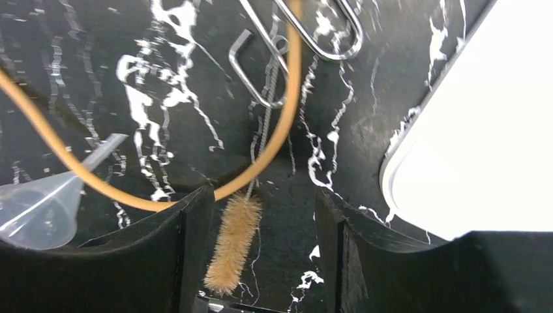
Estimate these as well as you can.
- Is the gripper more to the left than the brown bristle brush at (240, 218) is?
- Nope
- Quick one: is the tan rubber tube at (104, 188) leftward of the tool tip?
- Yep
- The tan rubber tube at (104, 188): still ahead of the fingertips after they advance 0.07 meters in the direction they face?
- Nope
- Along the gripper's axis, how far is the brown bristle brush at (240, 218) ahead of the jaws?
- Approximately 18 millimeters
